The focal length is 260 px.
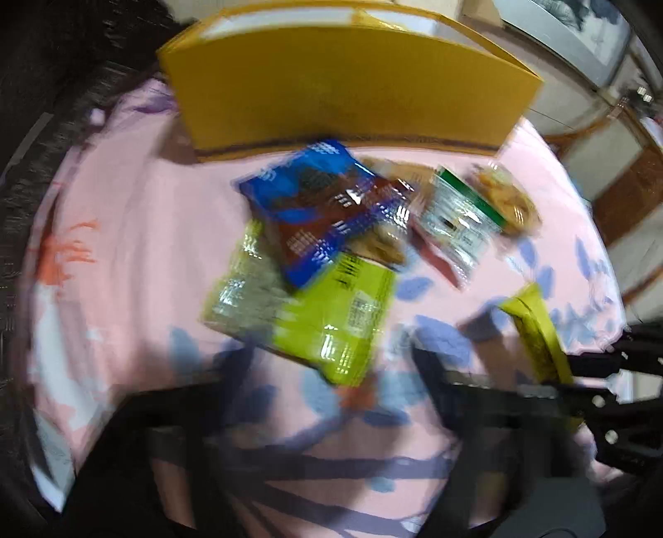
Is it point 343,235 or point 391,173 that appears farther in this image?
point 391,173

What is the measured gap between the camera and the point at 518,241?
0.630 ft

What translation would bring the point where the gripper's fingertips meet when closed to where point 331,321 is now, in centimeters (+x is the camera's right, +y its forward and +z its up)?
(0.0, 1.3, 0.2)

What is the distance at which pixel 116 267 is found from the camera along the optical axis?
162mm

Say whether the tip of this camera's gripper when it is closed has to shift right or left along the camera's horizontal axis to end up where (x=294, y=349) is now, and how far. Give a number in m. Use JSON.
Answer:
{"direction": "left", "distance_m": 0.020}

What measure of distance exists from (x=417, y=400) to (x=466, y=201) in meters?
0.156

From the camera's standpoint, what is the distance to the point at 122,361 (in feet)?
0.431

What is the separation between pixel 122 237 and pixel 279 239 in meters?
0.161

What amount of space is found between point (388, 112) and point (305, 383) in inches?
8.41

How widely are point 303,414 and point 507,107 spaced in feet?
1.017

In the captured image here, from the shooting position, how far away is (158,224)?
0.587 feet

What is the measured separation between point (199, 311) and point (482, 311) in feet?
0.664

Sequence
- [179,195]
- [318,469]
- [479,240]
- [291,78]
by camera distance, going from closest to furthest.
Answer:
[318,469] → [291,78] → [479,240] → [179,195]

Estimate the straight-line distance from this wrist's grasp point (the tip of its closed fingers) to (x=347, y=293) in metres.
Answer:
0.028

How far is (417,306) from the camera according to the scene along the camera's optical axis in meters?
0.164

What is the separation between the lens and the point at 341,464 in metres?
0.119

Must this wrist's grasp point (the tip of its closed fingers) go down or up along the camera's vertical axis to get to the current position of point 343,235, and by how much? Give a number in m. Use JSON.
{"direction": "up", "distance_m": 0.050}

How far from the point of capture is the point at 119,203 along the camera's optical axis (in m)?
0.189

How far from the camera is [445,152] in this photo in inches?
9.10

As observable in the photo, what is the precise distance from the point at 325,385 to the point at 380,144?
208 millimetres

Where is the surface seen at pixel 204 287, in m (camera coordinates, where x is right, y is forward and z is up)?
(-0.089, 0.162, -0.016)

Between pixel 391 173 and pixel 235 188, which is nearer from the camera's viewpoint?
pixel 391 173

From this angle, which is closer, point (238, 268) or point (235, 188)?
point (238, 268)

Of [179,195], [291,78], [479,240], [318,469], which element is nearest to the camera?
[318,469]

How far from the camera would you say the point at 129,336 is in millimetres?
141

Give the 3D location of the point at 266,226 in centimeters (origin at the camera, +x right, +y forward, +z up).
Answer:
(-4.2, 16.0, 2.4)

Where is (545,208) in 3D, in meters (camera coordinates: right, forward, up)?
(0.251, 0.214, 0.065)
